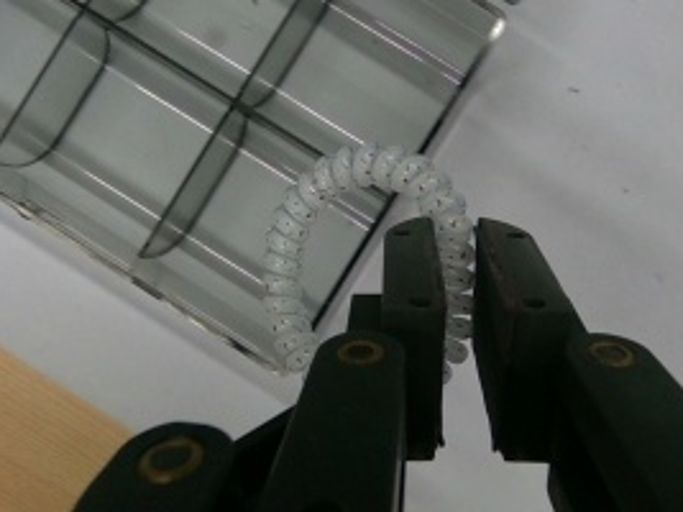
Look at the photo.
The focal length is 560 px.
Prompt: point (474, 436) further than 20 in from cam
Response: No.

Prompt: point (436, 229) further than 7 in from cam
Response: No.

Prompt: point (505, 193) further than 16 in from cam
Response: No.

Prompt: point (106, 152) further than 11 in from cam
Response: No.

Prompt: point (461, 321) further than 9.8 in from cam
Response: No.

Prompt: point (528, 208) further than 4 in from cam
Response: Yes.

